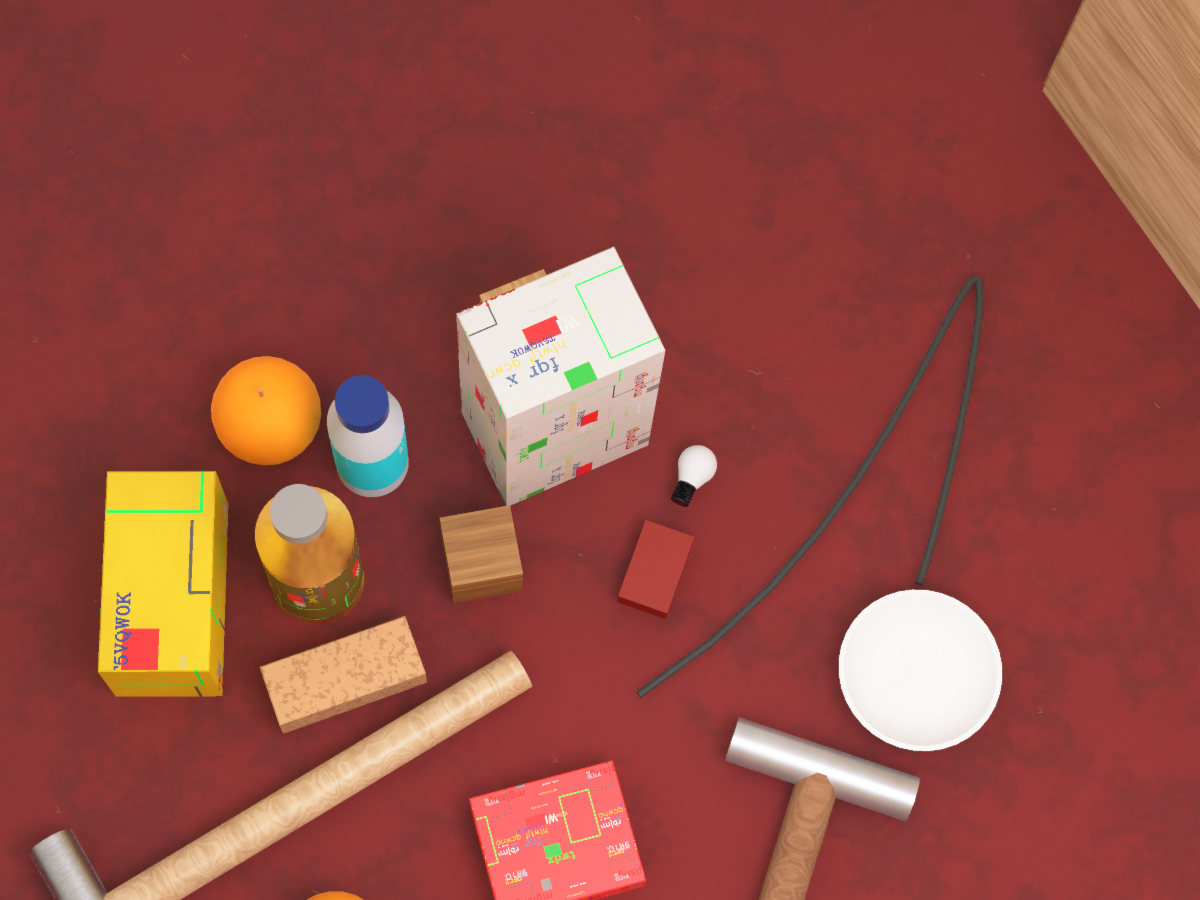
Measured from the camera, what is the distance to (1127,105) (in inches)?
60.70

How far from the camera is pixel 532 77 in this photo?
163.0 cm

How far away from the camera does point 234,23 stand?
1634 millimetres

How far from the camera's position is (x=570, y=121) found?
63.87 inches

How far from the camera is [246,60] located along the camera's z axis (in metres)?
1.627

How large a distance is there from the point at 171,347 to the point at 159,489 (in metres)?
0.132

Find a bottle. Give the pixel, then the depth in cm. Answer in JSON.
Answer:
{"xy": [310, 554], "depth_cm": 140.4}

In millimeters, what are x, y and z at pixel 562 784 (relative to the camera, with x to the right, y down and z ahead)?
(-21, 191, 1474)

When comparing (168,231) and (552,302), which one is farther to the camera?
(168,231)

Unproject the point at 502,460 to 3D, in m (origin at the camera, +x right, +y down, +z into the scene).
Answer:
(-0.056, 0.006, 1.470)

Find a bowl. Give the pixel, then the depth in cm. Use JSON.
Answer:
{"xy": [920, 670], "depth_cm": 152.4}

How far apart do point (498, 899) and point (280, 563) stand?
0.228 m

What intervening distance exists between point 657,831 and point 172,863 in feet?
0.912

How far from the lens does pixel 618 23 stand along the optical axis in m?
1.643

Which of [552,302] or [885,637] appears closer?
[552,302]

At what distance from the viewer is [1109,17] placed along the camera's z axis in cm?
150.2

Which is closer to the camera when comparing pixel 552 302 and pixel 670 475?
pixel 552 302

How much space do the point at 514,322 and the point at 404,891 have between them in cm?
34.1

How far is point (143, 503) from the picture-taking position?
4.813 feet
